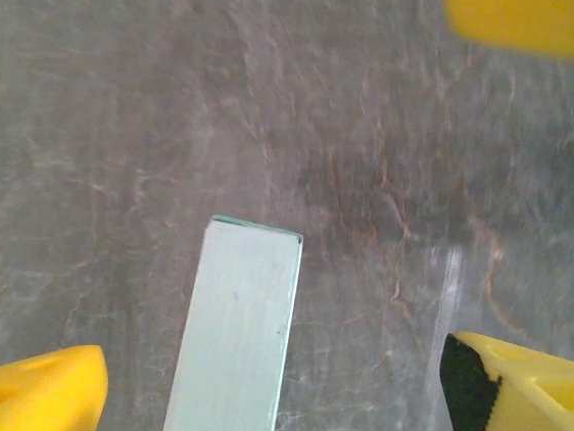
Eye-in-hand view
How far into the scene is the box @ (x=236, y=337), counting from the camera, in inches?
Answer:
6.4 in
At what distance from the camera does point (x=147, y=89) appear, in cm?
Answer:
29.4 cm
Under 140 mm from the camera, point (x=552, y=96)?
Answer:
no
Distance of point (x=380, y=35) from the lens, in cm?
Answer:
32.4 cm
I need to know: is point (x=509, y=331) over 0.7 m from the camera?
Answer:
no
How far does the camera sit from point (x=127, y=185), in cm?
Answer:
27.6 cm
